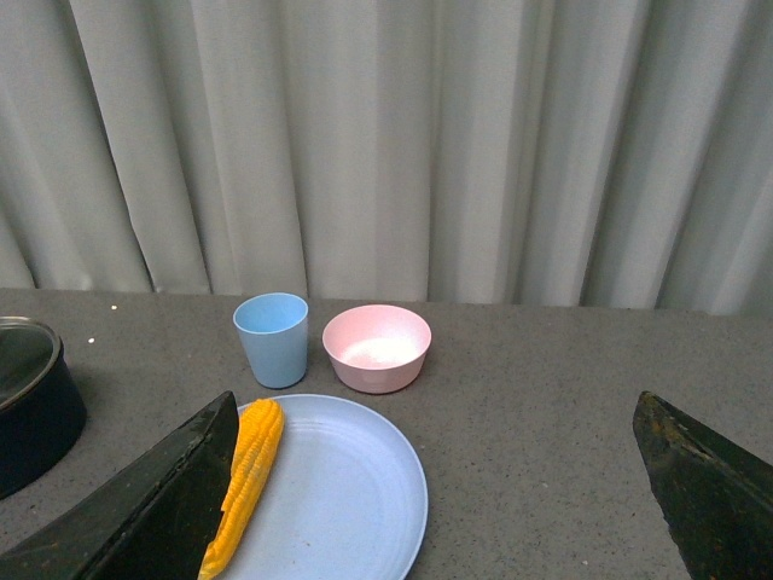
Is the corn at (261, 422) inside 300 mm of the manipulator's finger tips? (yes/no)
Answer: no
